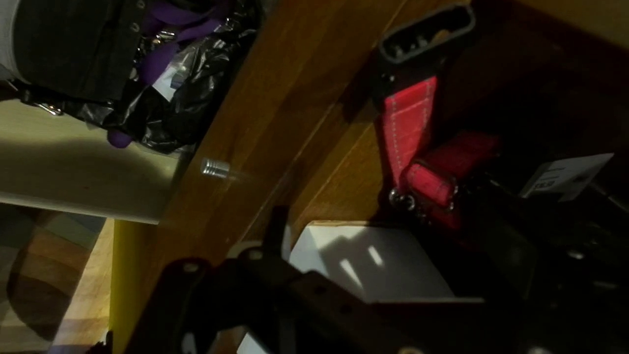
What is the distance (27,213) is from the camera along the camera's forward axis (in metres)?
1.357

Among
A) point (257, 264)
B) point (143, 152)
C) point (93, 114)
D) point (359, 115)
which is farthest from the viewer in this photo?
point (143, 152)

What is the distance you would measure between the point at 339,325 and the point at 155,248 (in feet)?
0.988

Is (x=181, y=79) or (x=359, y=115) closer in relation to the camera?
(x=359, y=115)

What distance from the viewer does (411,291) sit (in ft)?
0.642

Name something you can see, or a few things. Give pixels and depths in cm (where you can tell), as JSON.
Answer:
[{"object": "white box", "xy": [388, 276], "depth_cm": 19.8}, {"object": "wooden shelf", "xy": [346, 184], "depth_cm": 19.6}, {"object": "small white label", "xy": [565, 177], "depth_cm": 28.2}, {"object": "pink band", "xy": [409, 130]}]

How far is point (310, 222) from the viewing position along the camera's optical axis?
0.668 feet

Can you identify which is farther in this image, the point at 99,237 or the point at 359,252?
the point at 99,237

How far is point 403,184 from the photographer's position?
196mm

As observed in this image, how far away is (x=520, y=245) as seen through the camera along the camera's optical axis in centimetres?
13.1

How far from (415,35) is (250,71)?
15.4 cm

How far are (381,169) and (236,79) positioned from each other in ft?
0.462

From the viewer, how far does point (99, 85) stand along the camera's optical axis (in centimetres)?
37.2

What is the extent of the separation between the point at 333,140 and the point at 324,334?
0.375ft

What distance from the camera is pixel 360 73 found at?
168 millimetres

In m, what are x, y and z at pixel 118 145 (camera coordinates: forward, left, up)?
(0.414, 0.228, 0.037)

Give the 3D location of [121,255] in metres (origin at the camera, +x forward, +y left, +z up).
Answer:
(0.586, 0.319, -0.125)

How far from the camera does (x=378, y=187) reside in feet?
0.679
